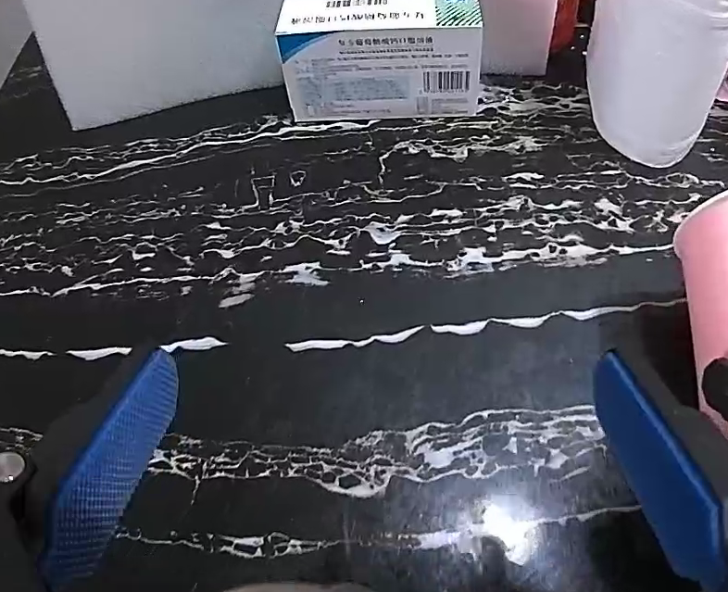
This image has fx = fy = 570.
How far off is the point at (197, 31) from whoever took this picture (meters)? 0.336 meters.
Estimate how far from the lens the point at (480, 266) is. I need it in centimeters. 30.4 centimeters.
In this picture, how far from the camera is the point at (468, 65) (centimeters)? 31.9 centimeters.
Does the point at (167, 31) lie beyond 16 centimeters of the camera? Yes.
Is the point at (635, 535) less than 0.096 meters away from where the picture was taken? No.
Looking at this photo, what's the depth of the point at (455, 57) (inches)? 12.4 inches.
